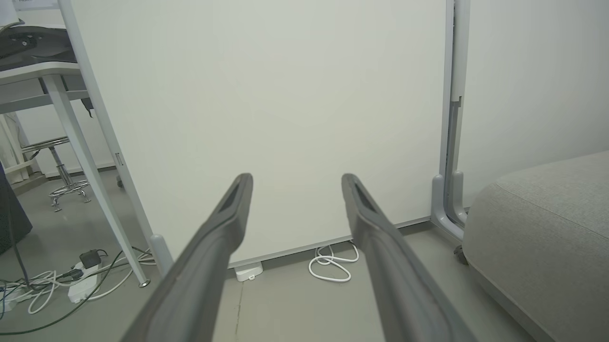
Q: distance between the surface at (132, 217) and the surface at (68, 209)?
83.3 cm

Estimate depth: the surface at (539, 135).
83.8 cm

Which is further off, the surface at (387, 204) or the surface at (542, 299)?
the surface at (387, 204)

